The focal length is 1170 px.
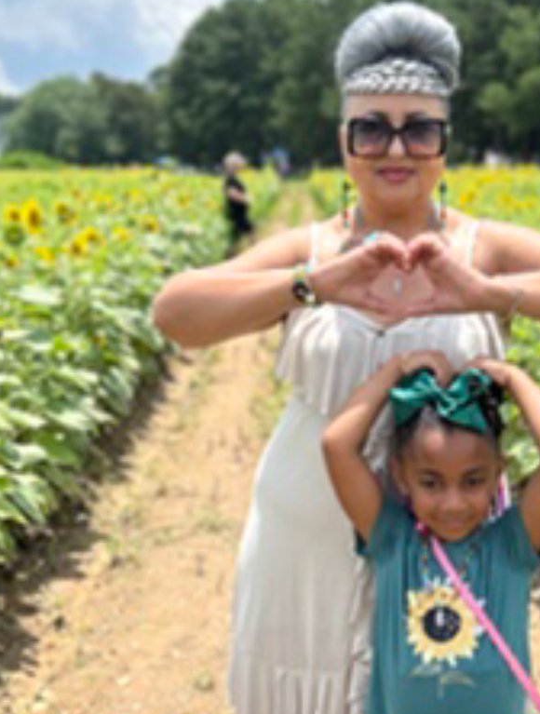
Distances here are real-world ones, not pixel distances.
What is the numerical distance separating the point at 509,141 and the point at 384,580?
56.6 meters

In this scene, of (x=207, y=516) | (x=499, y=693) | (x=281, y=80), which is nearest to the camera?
(x=499, y=693)

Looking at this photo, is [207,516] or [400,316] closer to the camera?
[400,316]

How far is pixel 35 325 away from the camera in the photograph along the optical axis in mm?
6009

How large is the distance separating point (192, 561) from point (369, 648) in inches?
127

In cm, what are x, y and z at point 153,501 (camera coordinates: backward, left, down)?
(-646, 65, 80)

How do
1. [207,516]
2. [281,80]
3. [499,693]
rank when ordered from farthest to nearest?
1. [281,80]
2. [207,516]
3. [499,693]

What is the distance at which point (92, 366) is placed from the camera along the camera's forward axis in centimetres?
718

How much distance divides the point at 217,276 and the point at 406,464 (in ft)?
1.62

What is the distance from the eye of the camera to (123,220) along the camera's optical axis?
11167mm

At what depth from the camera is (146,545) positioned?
18.7 feet

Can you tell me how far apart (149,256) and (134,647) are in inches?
233

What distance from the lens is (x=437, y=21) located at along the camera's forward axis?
86.2 inches

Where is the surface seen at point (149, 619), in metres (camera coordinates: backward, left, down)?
(-4.76, 0.50, 1.08)

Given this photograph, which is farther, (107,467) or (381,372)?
(107,467)

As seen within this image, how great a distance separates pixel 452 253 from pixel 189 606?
10.4 feet

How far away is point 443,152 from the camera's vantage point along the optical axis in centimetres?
218

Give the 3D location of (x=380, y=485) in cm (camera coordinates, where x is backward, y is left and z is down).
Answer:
(-212, -20, 24)

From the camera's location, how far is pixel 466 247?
222cm

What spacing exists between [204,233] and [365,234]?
12.4 m

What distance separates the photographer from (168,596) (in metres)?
5.01

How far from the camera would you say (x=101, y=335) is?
23.8 ft
